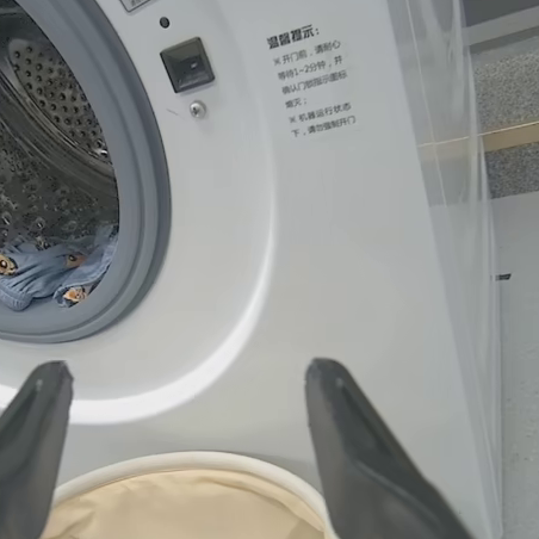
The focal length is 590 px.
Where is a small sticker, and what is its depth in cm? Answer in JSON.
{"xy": [311, 69], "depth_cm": 25.7}
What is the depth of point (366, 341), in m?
0.348
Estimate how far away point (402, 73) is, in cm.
25.0
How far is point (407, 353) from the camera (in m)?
0.344
